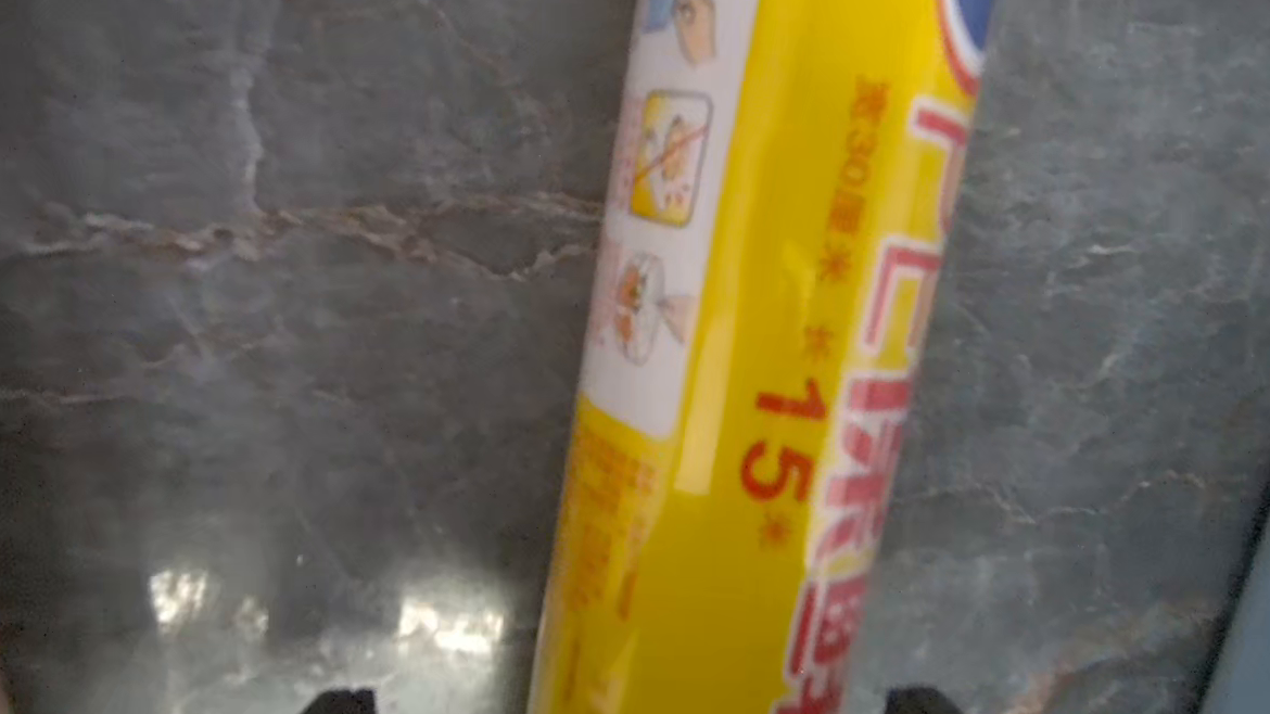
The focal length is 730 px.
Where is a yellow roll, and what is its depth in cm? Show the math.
Pixel: (748, 351)
Opposite edges: (593, 295), (922, 346)
Apparent span = √((922 - 593)² + (346 - 295)²) = 333 px
True span ≈ 3.6 cm
Depth = focal length × true span / apparent span = 730 × 3.6 / 333 = 7.9 cm
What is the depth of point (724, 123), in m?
0.073
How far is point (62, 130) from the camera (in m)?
0.091
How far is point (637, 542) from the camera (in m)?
0.079
